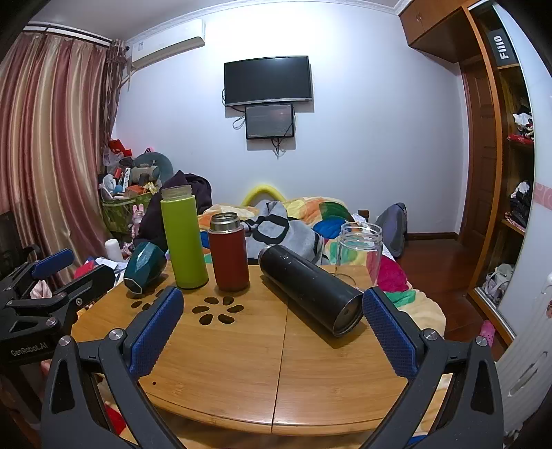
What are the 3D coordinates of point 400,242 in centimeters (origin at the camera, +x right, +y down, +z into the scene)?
(110.5, 11.4, 157.6)

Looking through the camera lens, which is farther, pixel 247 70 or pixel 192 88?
pixel 192 88

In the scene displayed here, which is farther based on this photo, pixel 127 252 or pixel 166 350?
pixel 127 252

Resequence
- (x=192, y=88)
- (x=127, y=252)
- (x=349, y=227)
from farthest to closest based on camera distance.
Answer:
1. (x=192, y=88)
2. (x=127, y=252)
3. (x=349, y=227)

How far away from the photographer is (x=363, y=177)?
174.7 cm

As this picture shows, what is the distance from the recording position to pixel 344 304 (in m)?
0.222

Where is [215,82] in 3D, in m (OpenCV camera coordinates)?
(-0.504, -1.348, 1.568)

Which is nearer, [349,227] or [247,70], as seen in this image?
[349,227]

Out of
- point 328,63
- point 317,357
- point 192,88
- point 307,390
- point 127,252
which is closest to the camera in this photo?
point 307,390

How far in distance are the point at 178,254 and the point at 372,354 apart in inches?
13.08

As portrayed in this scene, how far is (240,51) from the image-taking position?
4.713ft

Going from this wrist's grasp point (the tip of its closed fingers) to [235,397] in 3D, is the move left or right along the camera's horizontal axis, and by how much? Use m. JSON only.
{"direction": "left", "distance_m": 0.037}

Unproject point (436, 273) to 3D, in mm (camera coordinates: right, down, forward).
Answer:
(1332, 351, 1304)

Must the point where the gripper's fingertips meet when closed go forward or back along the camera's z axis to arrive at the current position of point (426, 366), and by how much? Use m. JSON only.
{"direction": "back", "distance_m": 0.084}

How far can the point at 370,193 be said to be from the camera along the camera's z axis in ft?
5.884

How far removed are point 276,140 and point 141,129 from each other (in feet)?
4.757

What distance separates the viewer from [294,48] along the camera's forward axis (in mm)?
1385

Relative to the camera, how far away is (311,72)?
1.464 metres

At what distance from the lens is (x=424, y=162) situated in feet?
5.262

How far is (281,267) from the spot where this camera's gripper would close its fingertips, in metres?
0.199

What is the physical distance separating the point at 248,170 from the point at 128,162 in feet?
4.181

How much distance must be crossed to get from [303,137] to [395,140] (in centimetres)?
86.7

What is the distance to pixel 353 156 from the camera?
66.77 inches

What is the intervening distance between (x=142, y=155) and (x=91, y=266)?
4.920ft

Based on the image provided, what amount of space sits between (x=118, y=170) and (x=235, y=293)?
6.962 feet

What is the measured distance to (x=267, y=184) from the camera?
187.9 cm

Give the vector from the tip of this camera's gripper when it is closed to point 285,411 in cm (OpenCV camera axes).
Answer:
(1.3, 13.5, 1.7)
